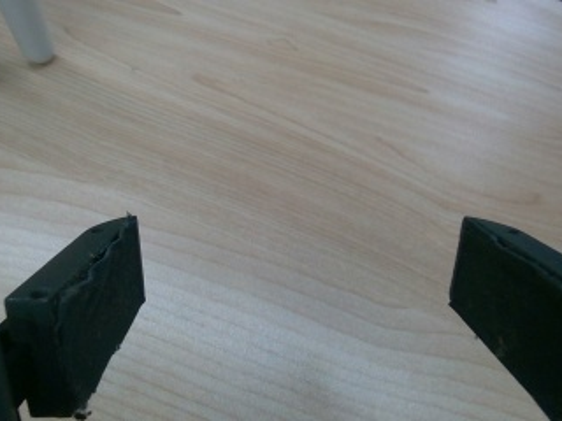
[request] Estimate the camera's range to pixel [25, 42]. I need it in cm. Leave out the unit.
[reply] 20.3
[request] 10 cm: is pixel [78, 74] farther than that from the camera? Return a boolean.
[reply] true
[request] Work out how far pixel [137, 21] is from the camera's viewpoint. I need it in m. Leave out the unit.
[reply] 0.250
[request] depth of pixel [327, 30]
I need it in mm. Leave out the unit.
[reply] 276
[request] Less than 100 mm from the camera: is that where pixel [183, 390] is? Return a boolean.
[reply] false
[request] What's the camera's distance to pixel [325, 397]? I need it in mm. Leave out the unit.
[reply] 151
